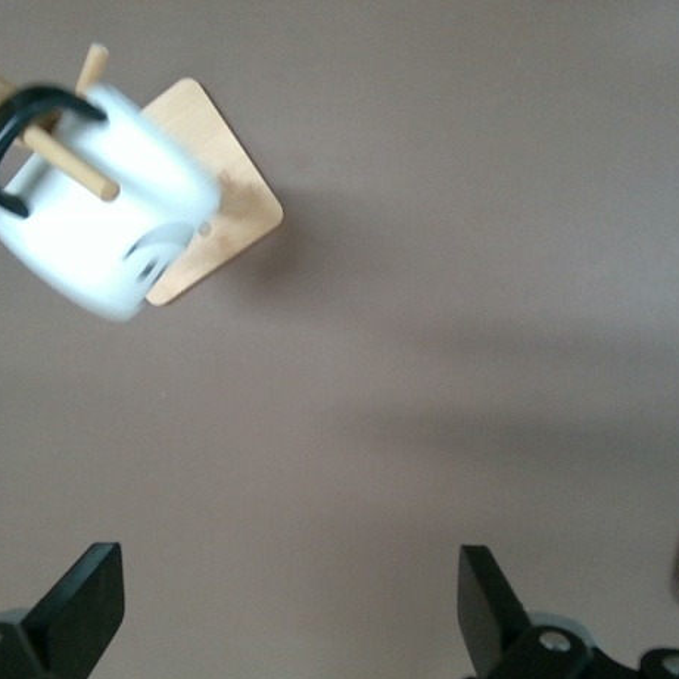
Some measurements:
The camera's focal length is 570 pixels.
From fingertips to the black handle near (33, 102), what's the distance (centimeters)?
23.0

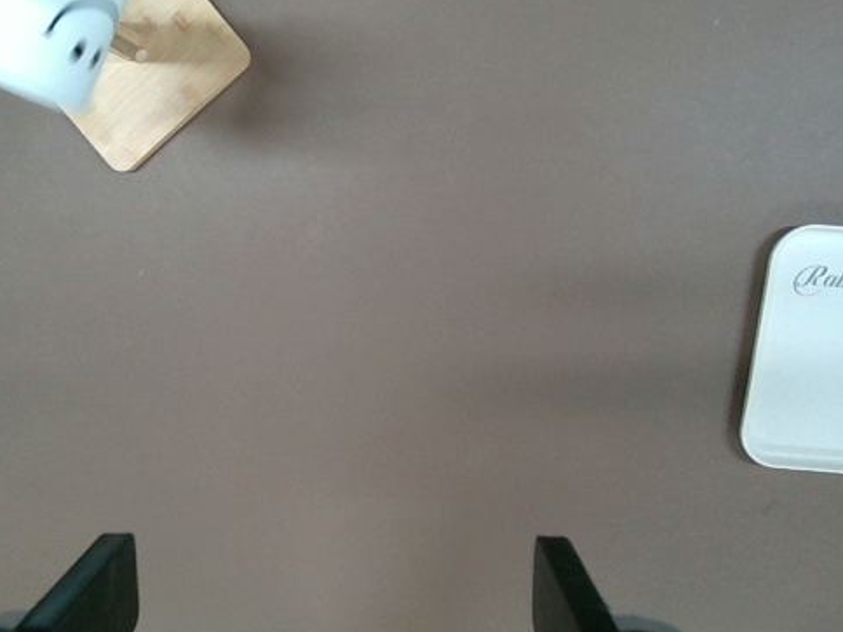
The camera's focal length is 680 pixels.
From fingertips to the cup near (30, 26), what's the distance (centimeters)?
29.2

